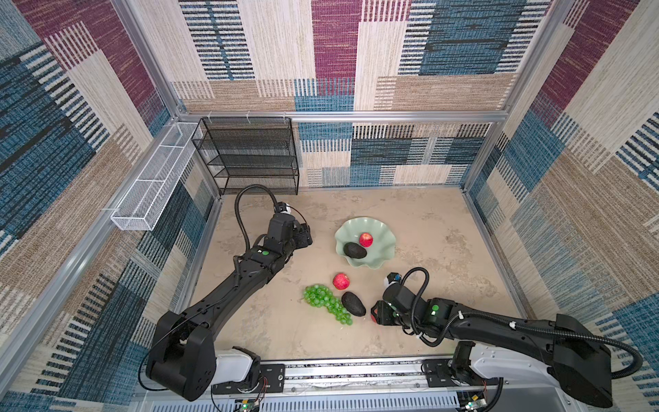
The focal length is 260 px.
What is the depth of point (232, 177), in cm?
119.2
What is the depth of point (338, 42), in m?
0.788
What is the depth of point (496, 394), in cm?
72.0
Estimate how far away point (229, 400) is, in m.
0.721
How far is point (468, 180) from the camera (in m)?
1.225
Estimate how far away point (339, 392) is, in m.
0.730
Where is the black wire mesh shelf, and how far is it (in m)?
(243, 155), 1.121 m
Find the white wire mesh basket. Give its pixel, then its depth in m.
(139, 209), 0.713 m
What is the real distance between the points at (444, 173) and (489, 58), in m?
0.494
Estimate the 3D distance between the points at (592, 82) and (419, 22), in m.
0.470
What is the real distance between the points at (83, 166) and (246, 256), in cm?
42.9
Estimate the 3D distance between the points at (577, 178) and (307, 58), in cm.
84.5
